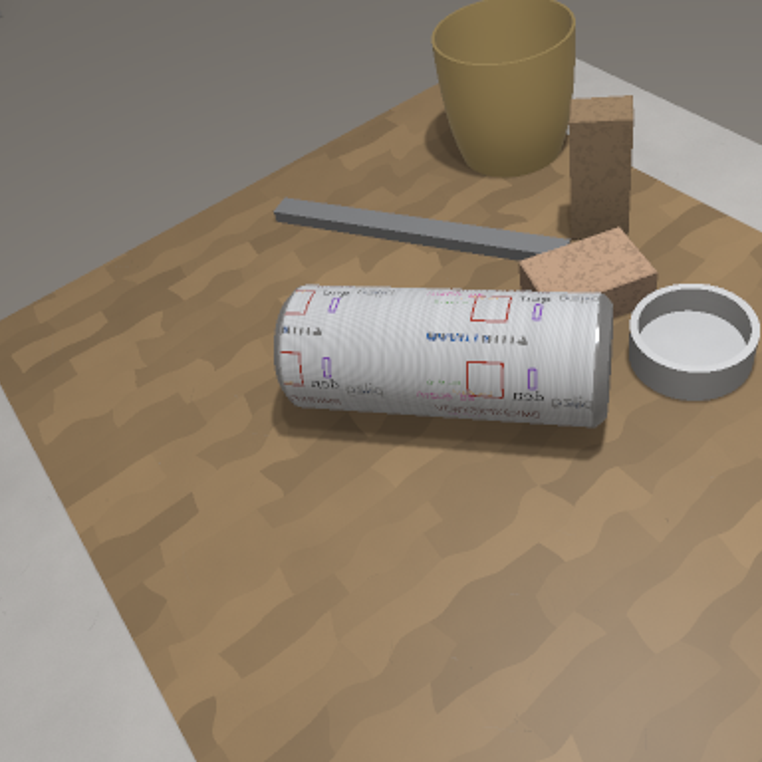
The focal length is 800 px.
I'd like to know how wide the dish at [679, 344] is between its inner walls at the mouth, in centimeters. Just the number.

4.5

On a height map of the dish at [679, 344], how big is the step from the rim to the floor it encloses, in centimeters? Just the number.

1.4

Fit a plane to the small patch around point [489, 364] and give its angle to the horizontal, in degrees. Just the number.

49

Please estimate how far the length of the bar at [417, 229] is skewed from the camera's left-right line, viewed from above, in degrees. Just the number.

26

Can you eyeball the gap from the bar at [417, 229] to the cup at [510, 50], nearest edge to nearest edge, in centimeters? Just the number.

4.9

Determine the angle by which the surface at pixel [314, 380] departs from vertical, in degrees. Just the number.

17

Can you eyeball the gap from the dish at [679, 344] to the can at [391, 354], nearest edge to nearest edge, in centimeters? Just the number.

0.8

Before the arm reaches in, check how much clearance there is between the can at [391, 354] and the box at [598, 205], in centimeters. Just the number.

7.8

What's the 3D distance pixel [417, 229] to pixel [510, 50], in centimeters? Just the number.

12.9

